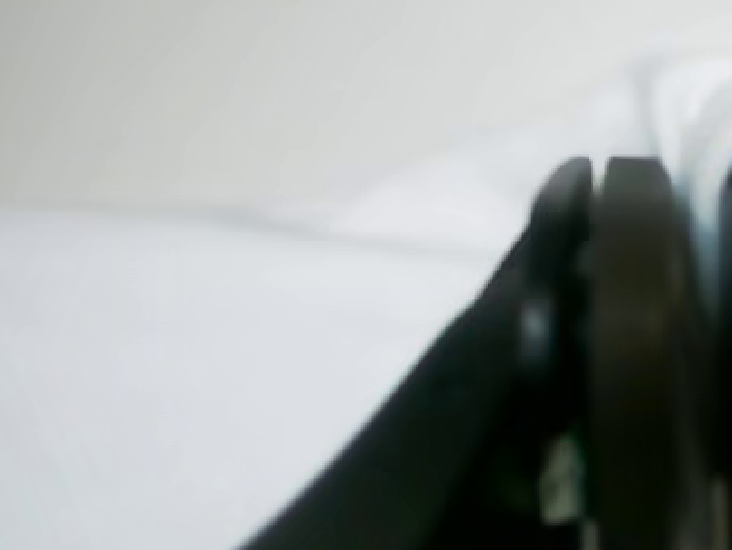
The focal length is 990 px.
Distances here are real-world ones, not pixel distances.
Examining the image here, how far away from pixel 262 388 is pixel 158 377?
0.77 inches

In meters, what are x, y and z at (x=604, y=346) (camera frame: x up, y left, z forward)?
(-0.006, -0.021, 0.088)

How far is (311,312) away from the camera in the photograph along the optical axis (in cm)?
17.0

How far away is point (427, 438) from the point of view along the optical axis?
0.265 ft

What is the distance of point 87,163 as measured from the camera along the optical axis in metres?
0.22

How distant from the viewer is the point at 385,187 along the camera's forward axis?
177mm

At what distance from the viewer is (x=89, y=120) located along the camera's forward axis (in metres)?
0.22

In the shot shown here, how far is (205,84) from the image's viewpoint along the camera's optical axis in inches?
8.02

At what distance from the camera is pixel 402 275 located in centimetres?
16.2

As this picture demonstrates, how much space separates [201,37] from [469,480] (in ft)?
0.48

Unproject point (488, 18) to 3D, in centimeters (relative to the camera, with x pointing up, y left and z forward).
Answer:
(4.4, -2.1, 17.5)

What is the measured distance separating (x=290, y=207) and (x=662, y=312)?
109 millimetres

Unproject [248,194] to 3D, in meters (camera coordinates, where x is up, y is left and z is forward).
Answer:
(0.015, 0.020, 0.198)

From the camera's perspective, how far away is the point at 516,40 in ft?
0.56

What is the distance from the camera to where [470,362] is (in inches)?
3.52
